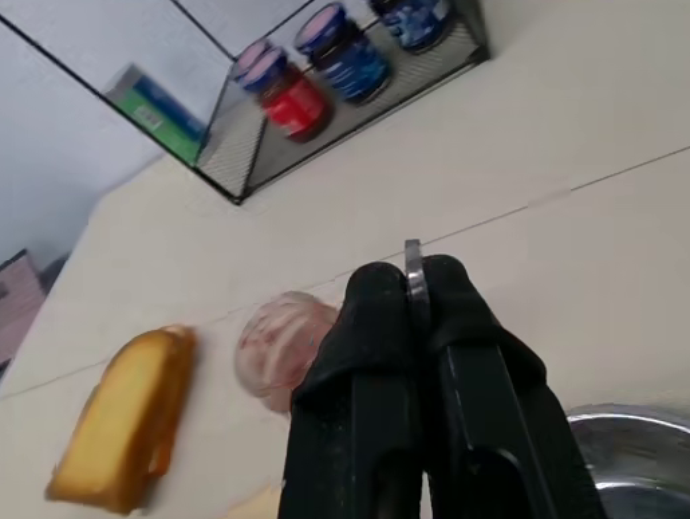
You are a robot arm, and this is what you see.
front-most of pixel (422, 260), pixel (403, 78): pixel (422, 260)
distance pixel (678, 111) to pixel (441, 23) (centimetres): 24
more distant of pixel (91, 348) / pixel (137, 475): pixel (91, 348)
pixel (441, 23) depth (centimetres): 45
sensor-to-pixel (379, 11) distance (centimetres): 44
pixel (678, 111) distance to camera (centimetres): 27
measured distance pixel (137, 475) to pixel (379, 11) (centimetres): 41
